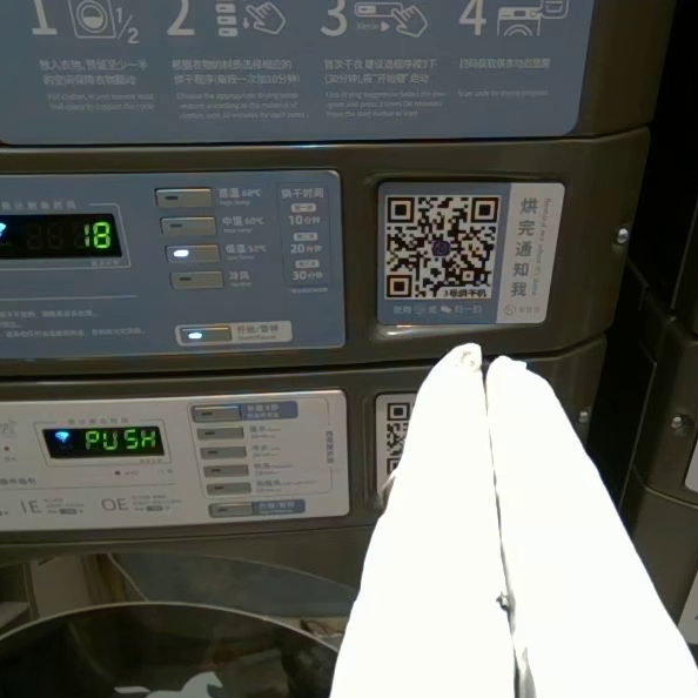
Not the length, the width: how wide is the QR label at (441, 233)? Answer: 61 mm
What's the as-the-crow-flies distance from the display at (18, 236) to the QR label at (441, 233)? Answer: 214 mm
